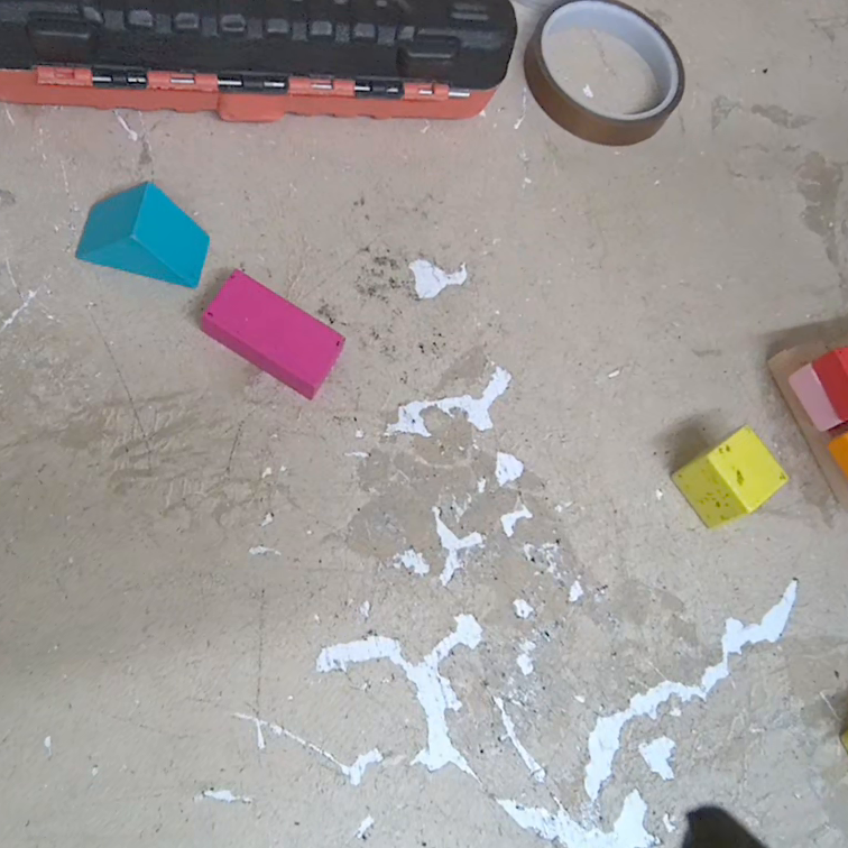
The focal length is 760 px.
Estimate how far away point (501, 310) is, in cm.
38.1
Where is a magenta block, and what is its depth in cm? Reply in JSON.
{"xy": [266, 330], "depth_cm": 33.9}
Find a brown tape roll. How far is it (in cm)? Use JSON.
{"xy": [588, 11], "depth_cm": 45.3}
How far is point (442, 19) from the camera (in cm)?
36.4
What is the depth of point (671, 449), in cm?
36.9
